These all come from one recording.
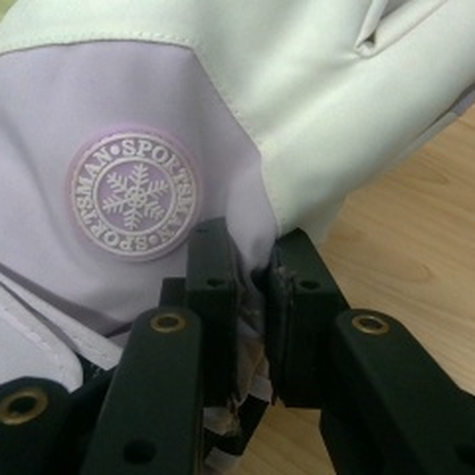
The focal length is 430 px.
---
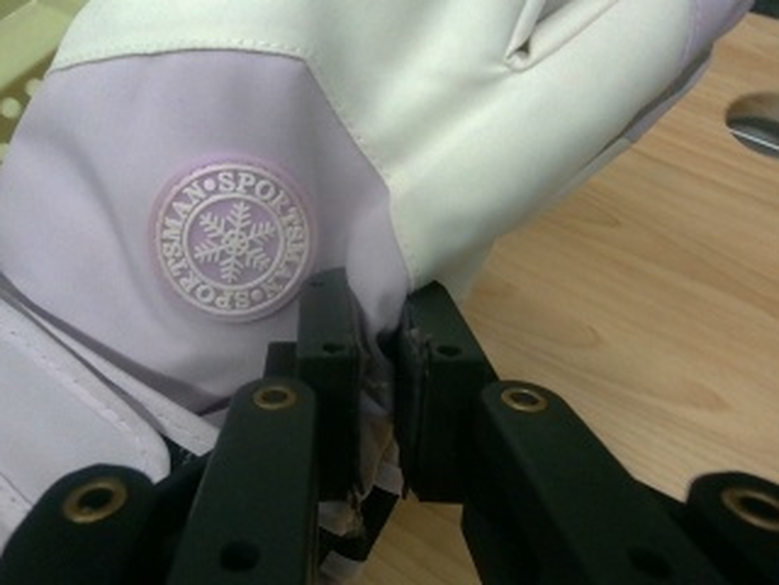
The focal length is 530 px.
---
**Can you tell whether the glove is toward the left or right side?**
Left.

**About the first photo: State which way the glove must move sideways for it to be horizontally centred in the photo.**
Right.

